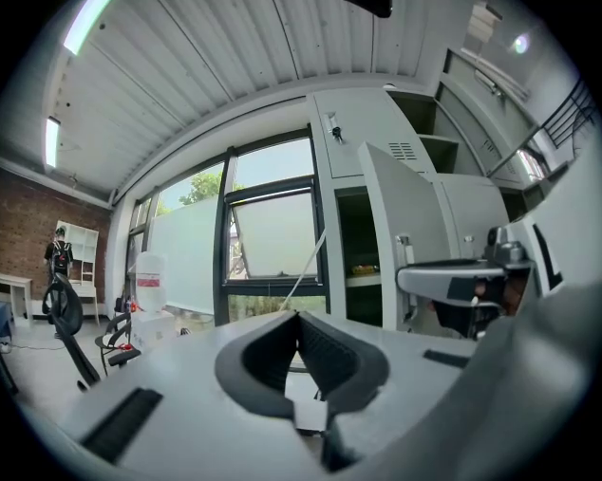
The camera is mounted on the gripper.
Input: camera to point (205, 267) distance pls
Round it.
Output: 1.3 metres
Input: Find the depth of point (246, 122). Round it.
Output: 1.1 metres
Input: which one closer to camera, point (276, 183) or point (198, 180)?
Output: Point (276, 183)
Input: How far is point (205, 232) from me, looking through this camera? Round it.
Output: 1.3 metres
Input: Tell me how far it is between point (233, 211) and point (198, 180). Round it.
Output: 0.8 metres
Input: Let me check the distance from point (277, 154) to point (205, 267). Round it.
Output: 1.4 metres
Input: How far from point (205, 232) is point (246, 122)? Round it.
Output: 1.2 metres
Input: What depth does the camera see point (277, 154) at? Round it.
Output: 1.4 metres
